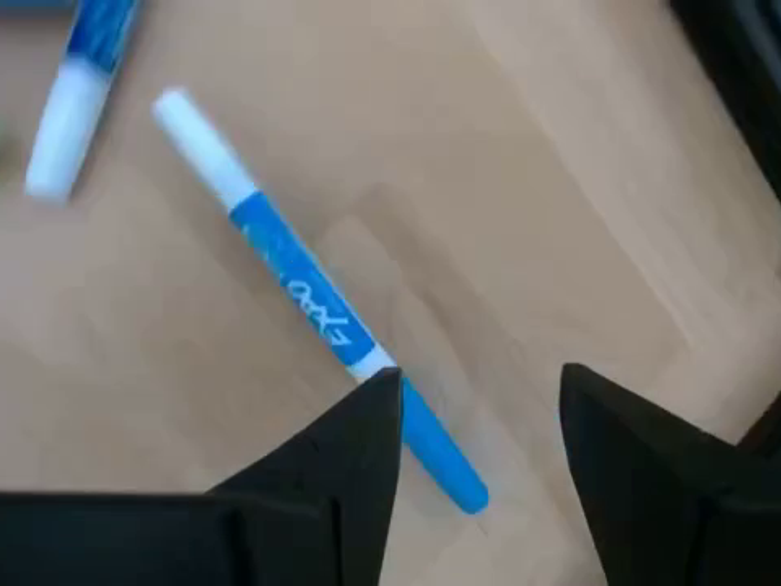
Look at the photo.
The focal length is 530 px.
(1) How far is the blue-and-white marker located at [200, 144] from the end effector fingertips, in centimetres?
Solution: ~8.3 cm.
